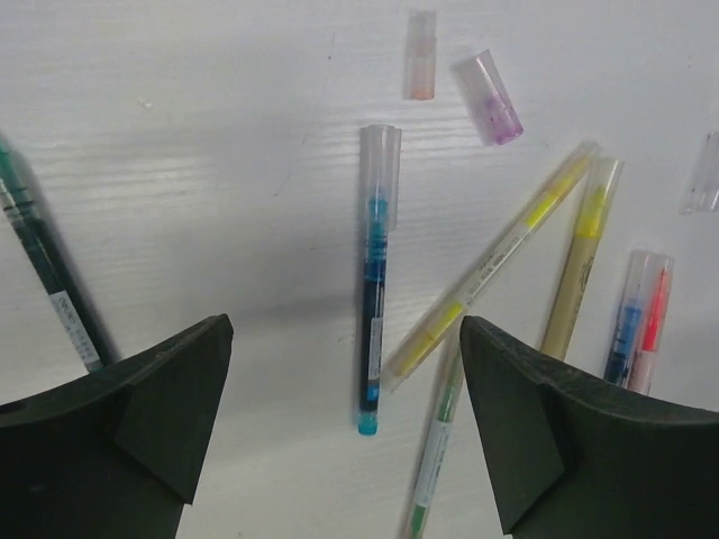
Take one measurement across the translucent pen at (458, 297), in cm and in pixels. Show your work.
True size ≈ 15.4 cm
Edge pixels: (383, 384), (593, 142)
Apparent size = √((593 − 383)² + (384 − 142)²) = 320 px
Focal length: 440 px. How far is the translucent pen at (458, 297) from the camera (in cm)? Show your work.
Depth = focal length × true size / apparent size = 440 × 15.4 / 320 = 21.2 cm
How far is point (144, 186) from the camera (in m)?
0.17
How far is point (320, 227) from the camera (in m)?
0.19
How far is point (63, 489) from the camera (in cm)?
6.7
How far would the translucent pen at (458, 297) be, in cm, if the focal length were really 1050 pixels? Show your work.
Depth = focal length × true size / apparent size = 1050 × 15.4 / 320 = 50.5 cm
